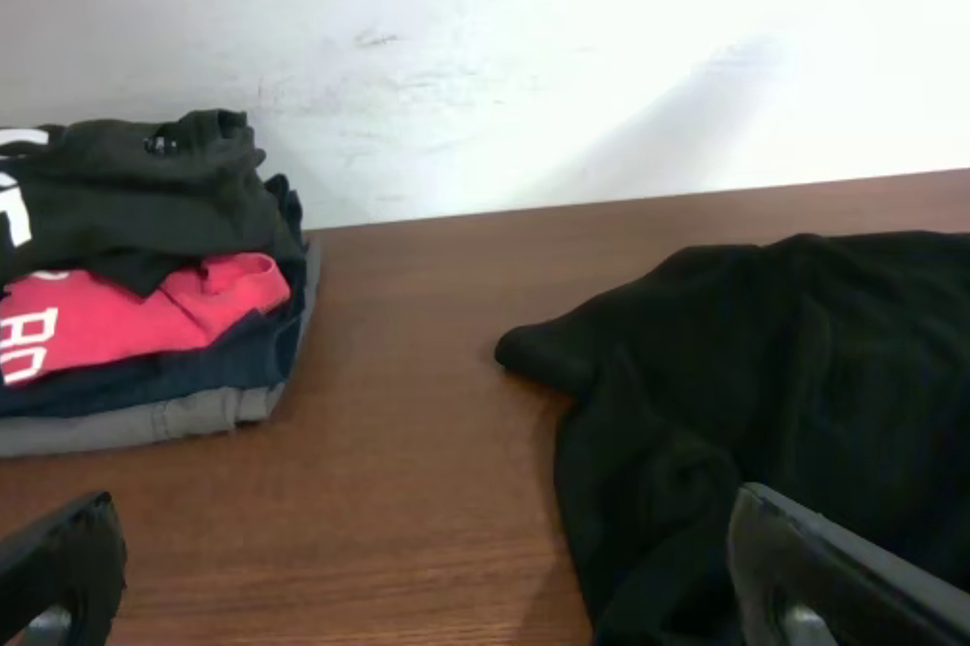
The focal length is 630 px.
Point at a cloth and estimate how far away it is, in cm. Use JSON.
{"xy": [74, 321], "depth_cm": 35.8}
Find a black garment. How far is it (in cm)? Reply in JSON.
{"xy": [810, 365], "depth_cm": 35.0}
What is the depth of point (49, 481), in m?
0.351
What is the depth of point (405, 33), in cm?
53.9
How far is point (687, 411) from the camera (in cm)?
33.8
